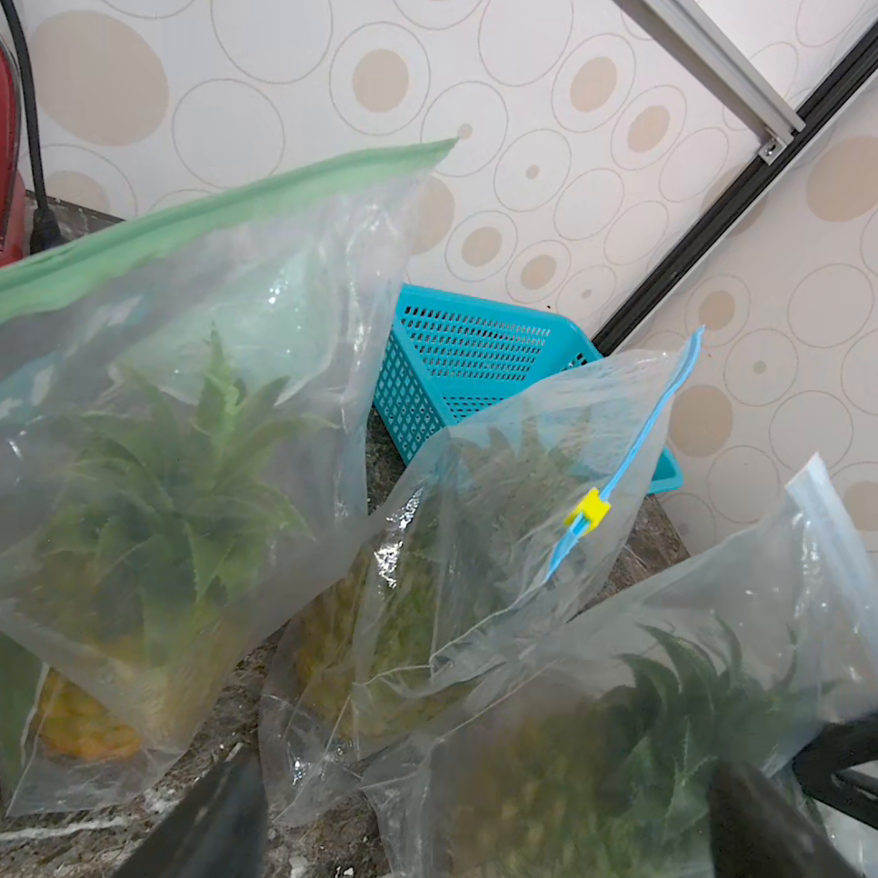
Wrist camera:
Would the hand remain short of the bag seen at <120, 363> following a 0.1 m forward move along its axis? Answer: no
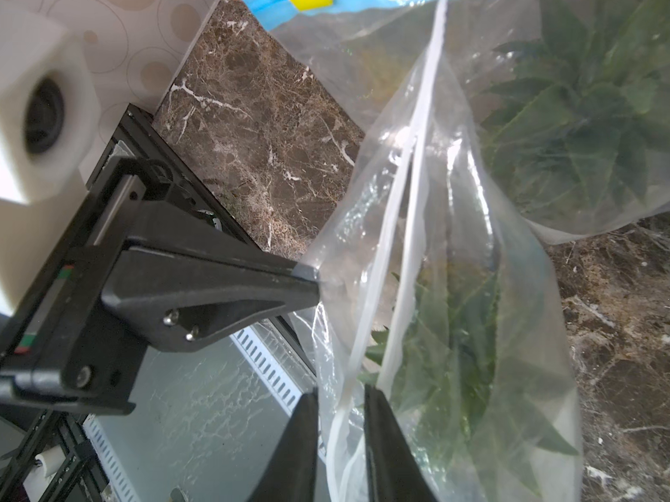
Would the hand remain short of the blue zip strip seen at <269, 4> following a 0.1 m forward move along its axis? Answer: no
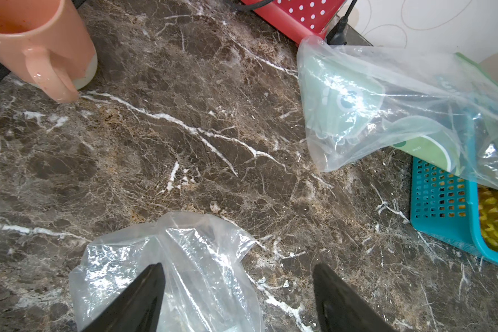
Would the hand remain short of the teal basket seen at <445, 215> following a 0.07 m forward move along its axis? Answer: yes
